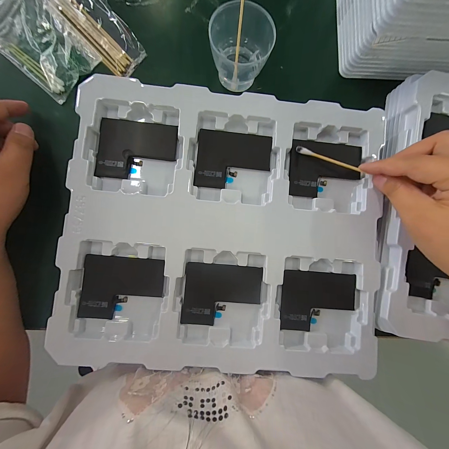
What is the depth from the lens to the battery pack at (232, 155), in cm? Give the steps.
Edges: (196, 158), (270, 158)
True size across the view ≈ 7.9 cm
Size in the image = 270 - 196 = 74 px
Focal length ≈ 190 px
Distance from the camera = focal length × true size / size in the image = 190 × 7.9 / 74 = 20.3 cm
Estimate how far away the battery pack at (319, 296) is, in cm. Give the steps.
Edges: (280, 300), (354, 300)
True size across the view ≈ 7.7 cm
Size in the image = 354 - 280 = 74 px
Distance from the camera = focal length × true size / size in the image = 190 × 7.7 / 74 = 19.8 cm
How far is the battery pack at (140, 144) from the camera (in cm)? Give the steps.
Edges: (97, 149), (176, 149)
True size across the view ≈ 8.1 cm
Size in the image = 176 - 97 = 79 px
Distance from the camera = focal length × true size / size in the image = 190 × 8.1 / 79 = 19.5 cm
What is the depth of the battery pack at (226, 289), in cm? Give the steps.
Edges: (183, 292), (261, 292)
True size across the view ≈ 7.8 cm
Size in the image = 261 - 183 = 78 px
Distance from the camera = focal length × true size / size in the image = 190 × 7.8 / 78 = 19.0 cm
